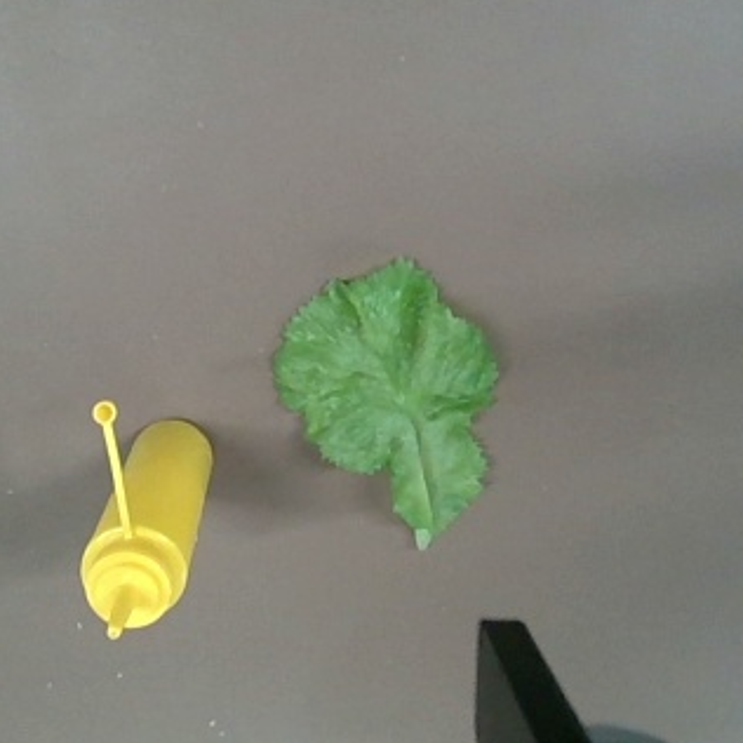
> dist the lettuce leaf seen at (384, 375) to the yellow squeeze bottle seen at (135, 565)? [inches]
They're about 7.4 in apart.
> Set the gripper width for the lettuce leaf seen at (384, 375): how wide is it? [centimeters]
Looks like 14.7 cm.
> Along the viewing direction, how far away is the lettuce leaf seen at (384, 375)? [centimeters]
The depth is 51.3 cm.
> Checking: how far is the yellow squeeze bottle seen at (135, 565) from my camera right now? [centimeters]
It's 39.1 cm away.
